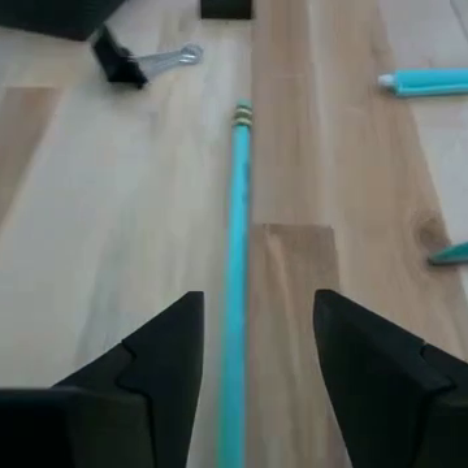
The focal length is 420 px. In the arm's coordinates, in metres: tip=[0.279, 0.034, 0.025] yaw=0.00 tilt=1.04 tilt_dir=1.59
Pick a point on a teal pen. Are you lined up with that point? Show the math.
Teal pen: at (410, 83)
Going straight down, the gripper lands at: (258, 362)
Error right in the image ~ 0.081 m
Error up in the image ~ 0.135 m
Image right, in the arm's axes = (cos(yaw), sin(yaw)) = (cos(0.00), sin(0.00)) = (1.000, 0.000)
Image up, in the arm's axes = (-sin(yaw), cos(yaw)) = (0.000, 1.000)
Move = error right * image right + error up * image up = 0.081 * (1.000, 0.000) + 0.135 * (0.000, 1.000) = (0.081, 0.135) m
Target = tip + move = (0.279, 0.034) + (0.081, 0.135) = (0.360, 0.169) m
Length of the move = sqrt(0.081**2 + 0.135**2) = 0.157 m
Lined up (within 0.02 m)? 0.157 >= 0.02, so no
